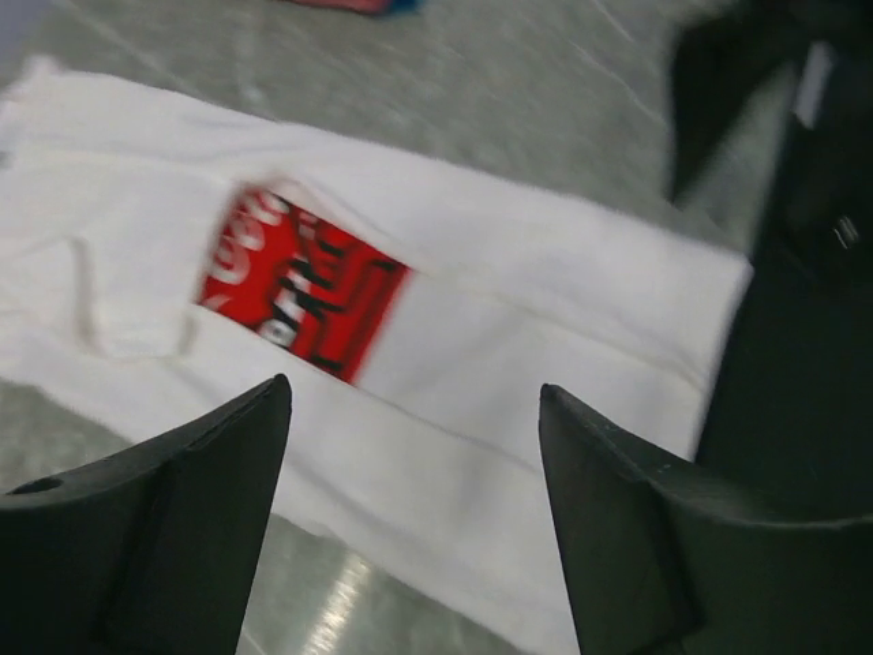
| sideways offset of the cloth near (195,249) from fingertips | left 18.1 cm |
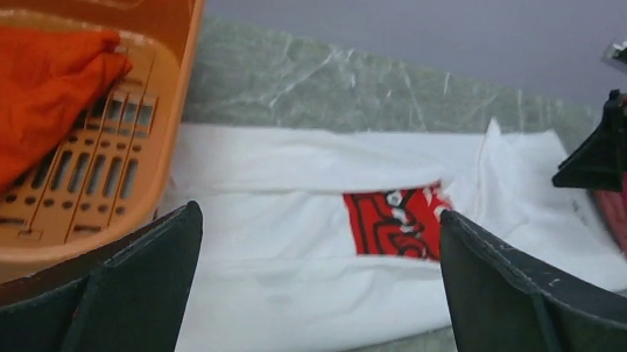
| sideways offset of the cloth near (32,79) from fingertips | left 30.2 cm |
